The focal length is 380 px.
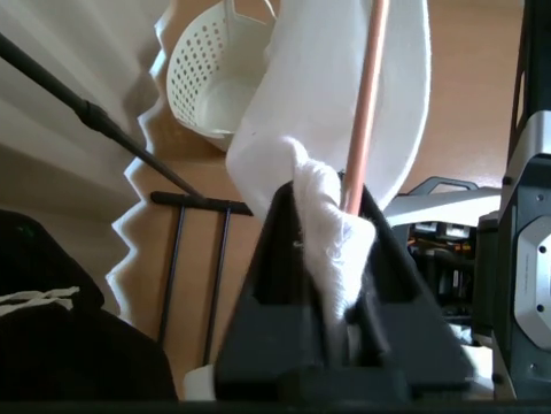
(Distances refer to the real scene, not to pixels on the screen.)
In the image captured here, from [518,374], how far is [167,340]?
1.127 metres

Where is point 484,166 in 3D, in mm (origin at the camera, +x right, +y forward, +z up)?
(743, 1282, 145)

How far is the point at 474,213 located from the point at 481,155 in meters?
0.392

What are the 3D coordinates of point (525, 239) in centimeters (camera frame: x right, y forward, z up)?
(27.1, 38.9, -3.6)

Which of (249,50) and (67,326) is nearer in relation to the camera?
(67,326)

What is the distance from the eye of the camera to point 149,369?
570 millimetres

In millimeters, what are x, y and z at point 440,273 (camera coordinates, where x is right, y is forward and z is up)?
(476, 1051, -190)

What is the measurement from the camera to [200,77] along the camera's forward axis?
1276mm

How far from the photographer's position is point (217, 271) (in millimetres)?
1287

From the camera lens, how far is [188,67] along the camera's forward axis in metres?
1.199

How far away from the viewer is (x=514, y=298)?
0.382m

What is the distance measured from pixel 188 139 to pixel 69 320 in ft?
3.267

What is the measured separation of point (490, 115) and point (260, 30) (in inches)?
34.25

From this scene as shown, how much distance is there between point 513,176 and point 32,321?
56.2cm

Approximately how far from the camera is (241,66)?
1.325 meters

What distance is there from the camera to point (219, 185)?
1353 mm

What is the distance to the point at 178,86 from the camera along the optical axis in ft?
3.880

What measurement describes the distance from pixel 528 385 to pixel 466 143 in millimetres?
1115

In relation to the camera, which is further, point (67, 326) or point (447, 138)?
point (447, 138)

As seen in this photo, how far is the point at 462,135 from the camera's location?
1311mm

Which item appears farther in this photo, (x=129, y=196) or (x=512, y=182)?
(x=129, y=196)
